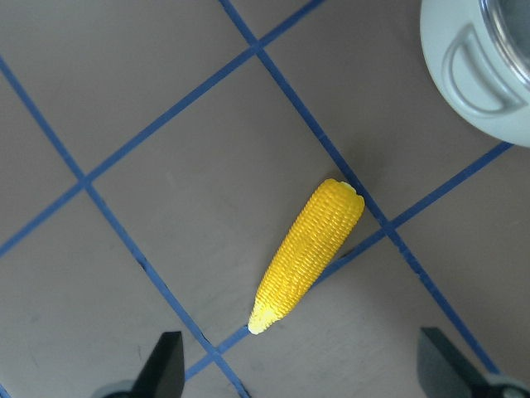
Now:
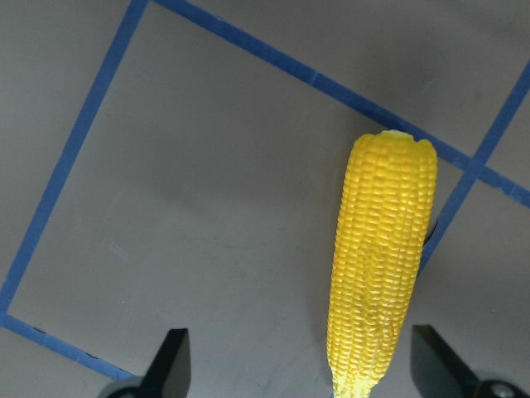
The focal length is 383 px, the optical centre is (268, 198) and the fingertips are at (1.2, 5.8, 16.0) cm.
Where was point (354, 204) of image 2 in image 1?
[308, 211]
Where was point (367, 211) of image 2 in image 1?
[312, 218]
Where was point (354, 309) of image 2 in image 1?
[282, 267]
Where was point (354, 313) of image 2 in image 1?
[281, 270]
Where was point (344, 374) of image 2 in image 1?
[261, 303]
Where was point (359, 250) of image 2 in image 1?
[299, 237]
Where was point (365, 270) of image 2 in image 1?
[297, 248]
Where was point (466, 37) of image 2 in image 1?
[415, 154]
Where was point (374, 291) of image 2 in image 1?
[297, 261]
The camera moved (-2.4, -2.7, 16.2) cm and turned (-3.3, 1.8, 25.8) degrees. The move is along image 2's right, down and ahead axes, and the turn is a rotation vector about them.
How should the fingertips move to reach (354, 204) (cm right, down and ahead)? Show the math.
In image 1: (308, 211)
Lens distortion: small
Without the rotation = (308, 211) rotated by (3.3, -1.8, -25.8) degrees = (293, 174)
Shift in x = 293 - 354 = -61 px
Pixels from centre = 293 - 268 = 25 px
Depth = (focal length · move right - pixels from centre · move ahead) / shift = (383 · (-2.4) - 25 · 16.2) / (-61) = (-919.2 - 405) / (-61) = -1324.2 / (-61) = 21.7 cm
Right of the camera = (x - centre x) · depth / focal length = (354 - 268) · 21.7 / 383 = 4.9 cm
Down from the camera = (y - centre y) · depth / focal length = (204 - 198) · 21.7 / 383 = 0.3 cm
Offset = (right, down, depth) - fingertips = (4.9, 0.3, 21.7) - (1.2, 5.8, 16.0) = (3.7, -5.5, 5.7) cm
Between the fingers? no
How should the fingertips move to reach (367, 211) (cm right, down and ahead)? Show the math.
In image 1: (312, 218)
Lens distortion: small
Without the rotation = (312, 218) rotated by (3.3, -1.8, -25.8) degrees = (300, 178)
Shift in x = 300 - 367 = -67 px
Pixels from centre = 300 - 268 = 32 px
Depth = (focal length · move right - pixels from centre · move ahead) / shift = (383 · (-2.4) - 32 · 16.2) / (-67) = (-919.2 - 518.4) / (-67) = -1437.6 / (-67) = 21.5 cm
Right of the camera = (x - centre x) · depth / focal length = (367 - 268) · 21.5 / 383 = 5.6 cm
Down from the camera = (y - centre y) · depth / focal length = (211 - 198) · 21.5 / 383 = 0.7 cm
Offset = (right, down, depth) - fingertips = (5.6, 0.7, 21.5) - (1.2, 5.8, 16.0) = (4.4, -5.1, 5.5) cm
Between the fingers? no
